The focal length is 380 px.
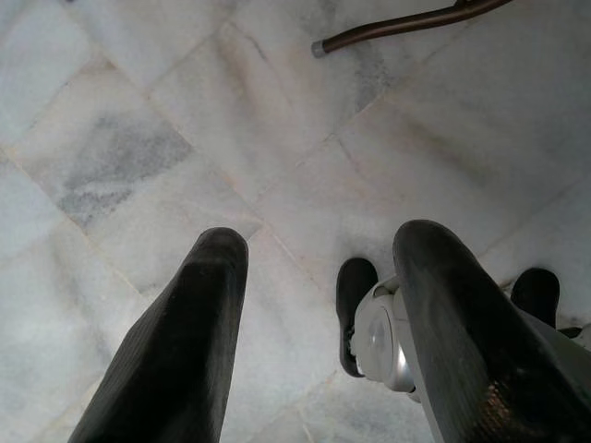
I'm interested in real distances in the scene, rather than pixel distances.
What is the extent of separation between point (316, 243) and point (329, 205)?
0.068 m

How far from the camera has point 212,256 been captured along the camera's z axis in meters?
0.081

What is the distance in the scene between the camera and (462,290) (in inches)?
2.78

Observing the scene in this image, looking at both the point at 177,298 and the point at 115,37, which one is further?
the point at 115,37

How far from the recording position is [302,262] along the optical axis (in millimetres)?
637

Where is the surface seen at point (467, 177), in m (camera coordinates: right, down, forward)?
(0.284, -0.072, 0.628)

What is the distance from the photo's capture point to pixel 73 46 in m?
0.666

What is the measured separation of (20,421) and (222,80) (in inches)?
27.35

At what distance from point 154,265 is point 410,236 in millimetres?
624

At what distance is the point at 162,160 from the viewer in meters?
0.652

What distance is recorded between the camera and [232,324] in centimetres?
7.8

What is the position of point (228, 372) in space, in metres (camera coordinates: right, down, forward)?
(-0.015, 0.033, 0.082)

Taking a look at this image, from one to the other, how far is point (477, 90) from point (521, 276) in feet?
1.051

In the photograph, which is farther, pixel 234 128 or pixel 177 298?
pixel 234 128

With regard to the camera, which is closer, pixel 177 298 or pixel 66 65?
pixel 177 298

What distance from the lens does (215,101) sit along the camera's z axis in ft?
2.131

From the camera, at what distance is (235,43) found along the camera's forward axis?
0.653 metres
